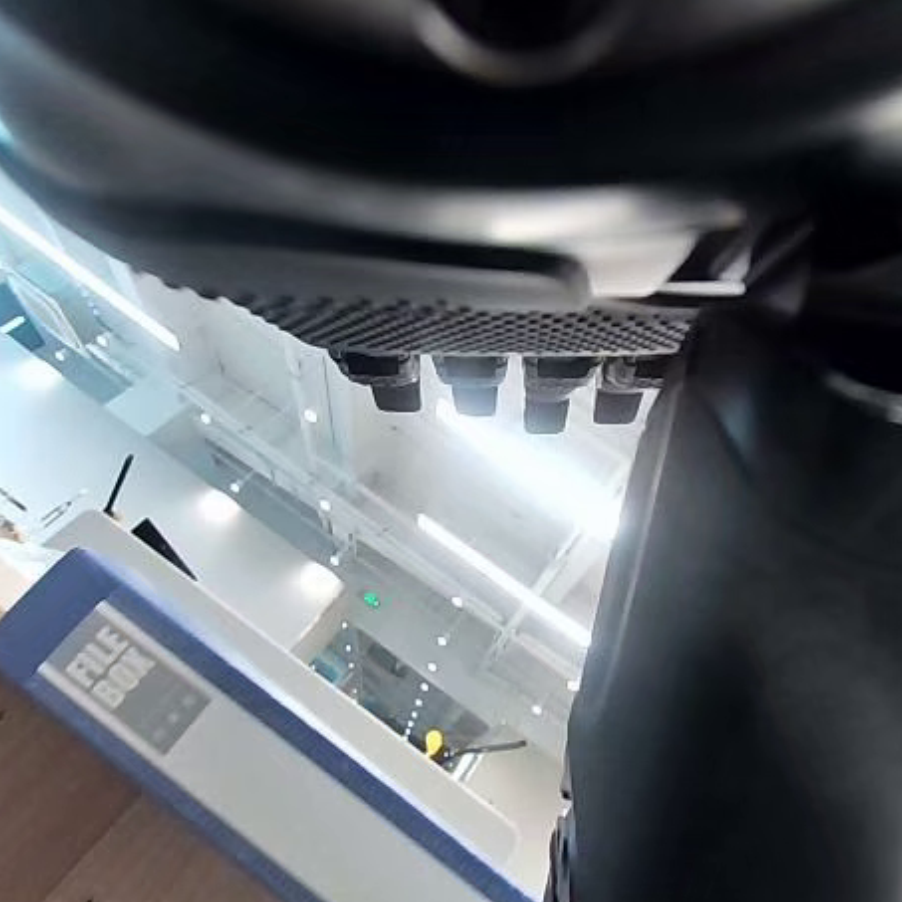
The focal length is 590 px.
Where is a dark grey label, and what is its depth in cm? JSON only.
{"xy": [122, 674], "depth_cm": 26.7}
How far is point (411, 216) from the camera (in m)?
0.05
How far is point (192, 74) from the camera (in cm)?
3.8
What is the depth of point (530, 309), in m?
0.06
